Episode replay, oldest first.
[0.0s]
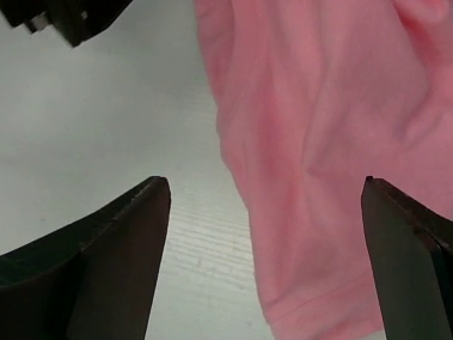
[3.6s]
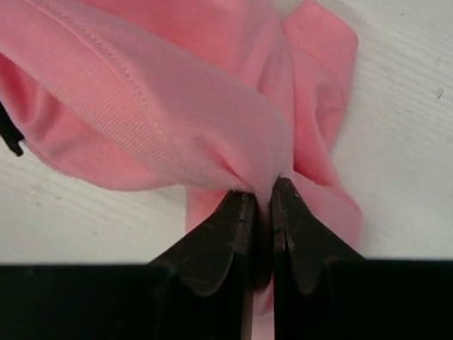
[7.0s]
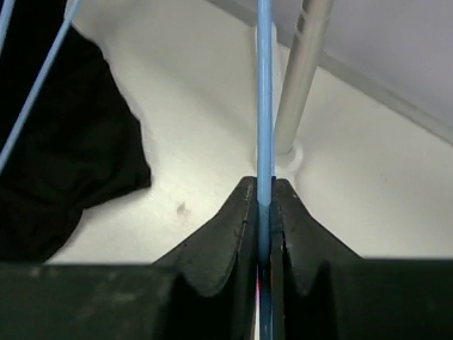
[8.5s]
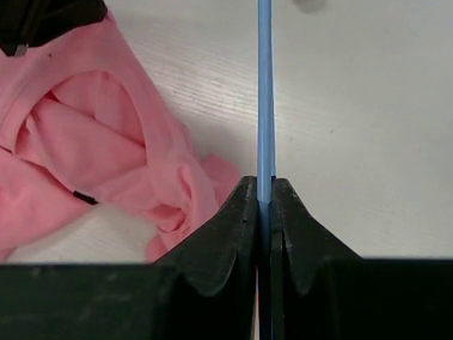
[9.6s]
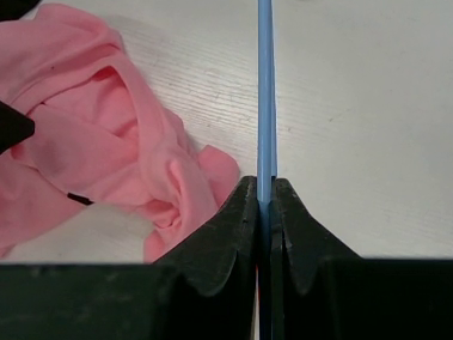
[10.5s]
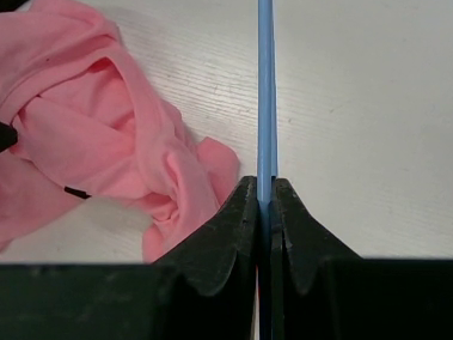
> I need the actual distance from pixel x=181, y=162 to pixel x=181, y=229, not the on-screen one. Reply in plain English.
It comes to 4.6 cm.
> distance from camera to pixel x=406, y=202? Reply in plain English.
Its depth is about 36.3 cm.
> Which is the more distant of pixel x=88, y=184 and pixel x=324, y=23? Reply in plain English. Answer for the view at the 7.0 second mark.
Looks like pixel x=88, y=184.
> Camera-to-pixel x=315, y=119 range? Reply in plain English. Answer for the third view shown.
Depth: 58.9 cm.
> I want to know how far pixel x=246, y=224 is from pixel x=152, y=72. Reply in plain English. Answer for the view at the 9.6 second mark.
35.4 cm
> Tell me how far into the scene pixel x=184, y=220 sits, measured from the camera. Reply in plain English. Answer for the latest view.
Roughly 33.0 cm.
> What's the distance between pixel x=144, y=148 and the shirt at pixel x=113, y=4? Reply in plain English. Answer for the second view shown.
Best guess: 6.9 cm.
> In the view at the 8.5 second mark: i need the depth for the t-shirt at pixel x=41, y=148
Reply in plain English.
I'd estimate 37.3 cm.
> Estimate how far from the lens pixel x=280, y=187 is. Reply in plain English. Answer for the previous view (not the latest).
It's roughly 12.9 cm from the lens.
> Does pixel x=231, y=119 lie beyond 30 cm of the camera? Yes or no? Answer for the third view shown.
yes
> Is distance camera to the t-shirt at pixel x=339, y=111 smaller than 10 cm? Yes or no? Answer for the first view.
no
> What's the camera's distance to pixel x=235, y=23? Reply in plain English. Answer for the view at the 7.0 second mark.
Its depth is about 63.2 cm.
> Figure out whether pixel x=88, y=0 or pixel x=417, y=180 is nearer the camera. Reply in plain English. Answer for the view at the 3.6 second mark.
Pixel x=88, y=0 sits closer.
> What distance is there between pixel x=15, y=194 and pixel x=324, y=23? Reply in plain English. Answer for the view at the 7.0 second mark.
About 37.5 cm.
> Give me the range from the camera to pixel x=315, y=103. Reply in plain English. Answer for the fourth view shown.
Its depth is about 41.3 cm.
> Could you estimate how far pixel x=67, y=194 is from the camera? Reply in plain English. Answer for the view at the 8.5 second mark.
Around 41.1 cm.
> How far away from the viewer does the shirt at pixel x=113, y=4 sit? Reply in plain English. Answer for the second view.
17.0 cm.
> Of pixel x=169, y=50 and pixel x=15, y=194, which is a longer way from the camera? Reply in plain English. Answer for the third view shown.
That would be pixel x=169, y=50.
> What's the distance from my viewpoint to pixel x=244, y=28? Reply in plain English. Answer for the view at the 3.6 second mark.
The camera is 16.9 cm from pixel x=244, y=28.
